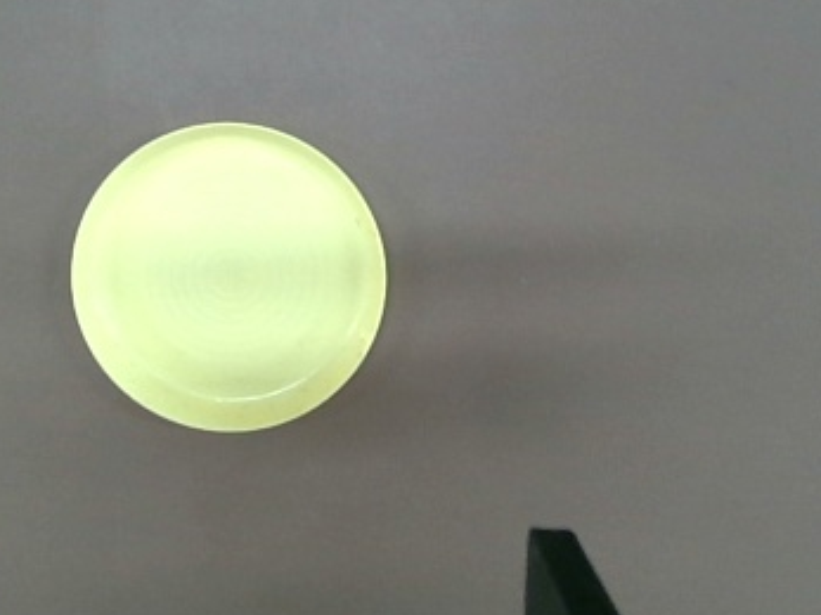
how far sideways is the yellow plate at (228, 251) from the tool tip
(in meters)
Probably 0.044 meters to the left.
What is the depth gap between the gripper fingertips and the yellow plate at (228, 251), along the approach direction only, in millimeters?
Estimated 392 millimeters.
